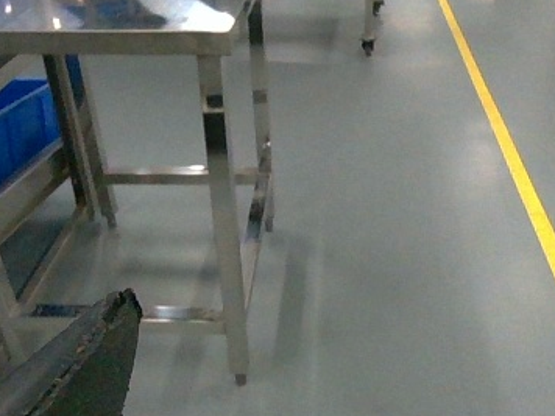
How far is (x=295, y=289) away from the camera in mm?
1637

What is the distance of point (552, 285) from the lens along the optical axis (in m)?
1.604

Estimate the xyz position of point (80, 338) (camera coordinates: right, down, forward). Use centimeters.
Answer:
(-2.6, 1.8, 8.8)

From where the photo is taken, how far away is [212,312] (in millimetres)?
1287

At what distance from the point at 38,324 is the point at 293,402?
541mm

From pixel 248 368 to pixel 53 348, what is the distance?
1307 millimetres

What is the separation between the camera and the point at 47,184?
170.6 cm

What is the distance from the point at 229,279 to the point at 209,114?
344mm

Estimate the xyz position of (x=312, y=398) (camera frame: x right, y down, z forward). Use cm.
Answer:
(7.6, 40.0, 133.5)

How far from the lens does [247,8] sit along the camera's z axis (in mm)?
1084

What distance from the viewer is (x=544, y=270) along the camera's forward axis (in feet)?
5.434

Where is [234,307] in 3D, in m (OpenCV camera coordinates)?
(-0.081, 0.193, 1.240)

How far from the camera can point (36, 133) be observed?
176.3cm

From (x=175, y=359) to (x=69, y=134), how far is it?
69.3 centimetres

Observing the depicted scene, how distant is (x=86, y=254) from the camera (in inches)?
71.06

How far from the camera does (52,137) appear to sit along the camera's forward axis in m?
1.860
